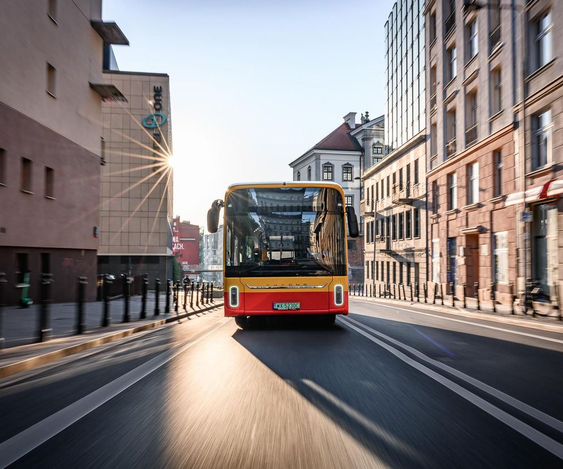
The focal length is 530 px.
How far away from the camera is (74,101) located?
73.5 ft

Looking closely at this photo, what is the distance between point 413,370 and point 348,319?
25.7ft

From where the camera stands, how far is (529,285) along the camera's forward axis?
17031 mm

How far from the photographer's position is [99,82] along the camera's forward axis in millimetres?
25438

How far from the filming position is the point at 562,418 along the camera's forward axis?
4055 millimetres

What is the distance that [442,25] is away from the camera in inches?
1187

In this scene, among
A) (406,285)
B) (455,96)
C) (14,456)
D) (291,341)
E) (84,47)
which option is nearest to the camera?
(14,456)

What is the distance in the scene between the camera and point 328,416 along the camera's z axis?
414cm

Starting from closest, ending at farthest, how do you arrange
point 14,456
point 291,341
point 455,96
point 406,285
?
point 14,456 → point 291,341 → point 455,96 → point 406,285

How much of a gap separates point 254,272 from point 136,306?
10113 millimetres

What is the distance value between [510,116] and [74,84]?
17773mm

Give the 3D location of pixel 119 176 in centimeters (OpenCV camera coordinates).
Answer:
(-1455, -521, 4778)

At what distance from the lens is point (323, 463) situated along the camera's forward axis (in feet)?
10.2

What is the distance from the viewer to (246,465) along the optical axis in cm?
308

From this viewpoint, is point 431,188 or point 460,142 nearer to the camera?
point 460,142

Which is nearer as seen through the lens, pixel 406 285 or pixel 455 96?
pixel 455 96

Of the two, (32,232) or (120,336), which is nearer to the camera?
(120,336)

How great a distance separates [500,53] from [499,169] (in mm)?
4705

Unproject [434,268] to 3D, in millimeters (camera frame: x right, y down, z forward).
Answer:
(9107, 2037, 31672)

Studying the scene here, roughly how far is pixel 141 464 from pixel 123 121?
48045 millimetres

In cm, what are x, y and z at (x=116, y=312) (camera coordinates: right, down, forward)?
(-498, 236, 1614)

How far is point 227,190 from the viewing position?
11352mm

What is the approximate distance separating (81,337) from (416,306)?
1681cm
